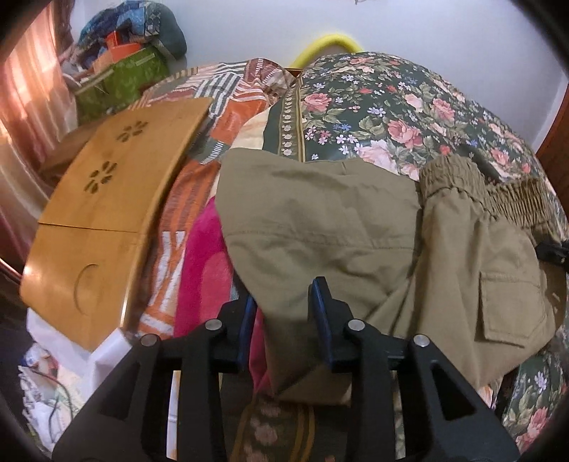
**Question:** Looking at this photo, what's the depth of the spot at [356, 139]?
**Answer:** 0.266 m

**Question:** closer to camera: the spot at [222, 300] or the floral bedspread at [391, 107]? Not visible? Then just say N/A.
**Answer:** the spot at [222, 300]

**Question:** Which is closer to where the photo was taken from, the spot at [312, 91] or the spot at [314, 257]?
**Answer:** the spot at [314, 257]

